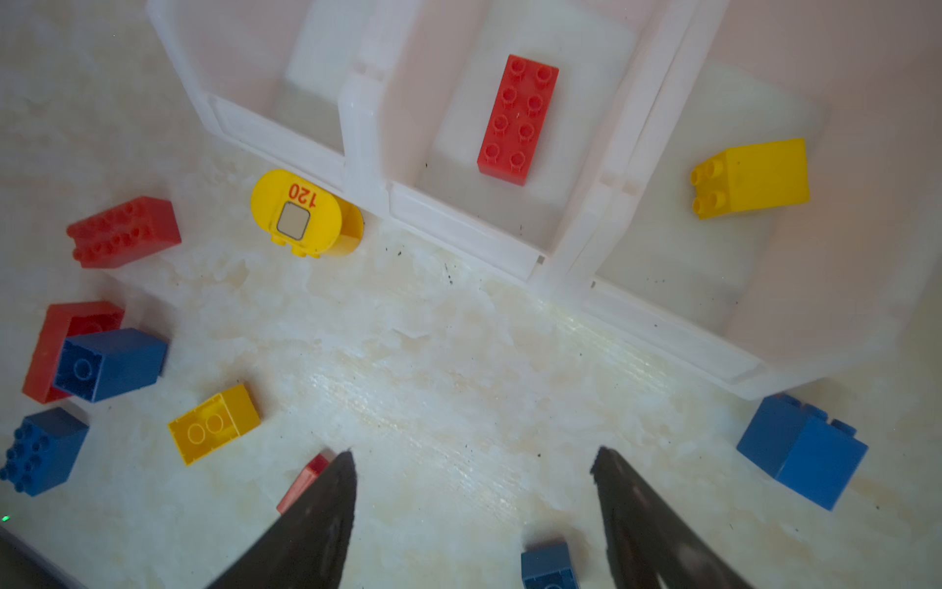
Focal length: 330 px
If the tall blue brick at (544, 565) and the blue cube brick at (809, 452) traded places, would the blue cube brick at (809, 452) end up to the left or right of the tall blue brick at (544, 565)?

left

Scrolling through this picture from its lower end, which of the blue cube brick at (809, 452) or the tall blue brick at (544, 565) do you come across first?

the tall blue brick

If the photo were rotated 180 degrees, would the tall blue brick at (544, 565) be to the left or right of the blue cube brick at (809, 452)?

right

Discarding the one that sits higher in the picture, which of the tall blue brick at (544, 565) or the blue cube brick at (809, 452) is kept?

the tall blue brick

